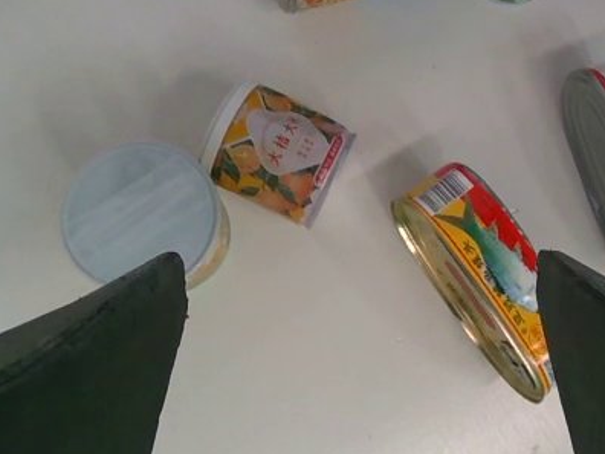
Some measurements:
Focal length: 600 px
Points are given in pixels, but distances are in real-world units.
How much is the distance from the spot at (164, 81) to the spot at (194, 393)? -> Approx. 198mm
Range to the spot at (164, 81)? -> Approx. 396mm
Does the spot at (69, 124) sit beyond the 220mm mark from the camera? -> Yep
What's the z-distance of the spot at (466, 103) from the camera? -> Approx. 403mm
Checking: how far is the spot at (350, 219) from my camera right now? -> Approx. 389mm
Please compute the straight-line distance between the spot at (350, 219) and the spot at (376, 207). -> Approx. 19mm
